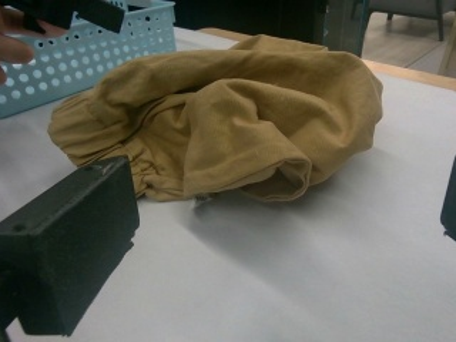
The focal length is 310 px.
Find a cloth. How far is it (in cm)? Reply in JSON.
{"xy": [230, 113], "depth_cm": 18.7}
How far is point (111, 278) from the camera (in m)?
0.189
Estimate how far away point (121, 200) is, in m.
0.079
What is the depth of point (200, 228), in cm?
22.0
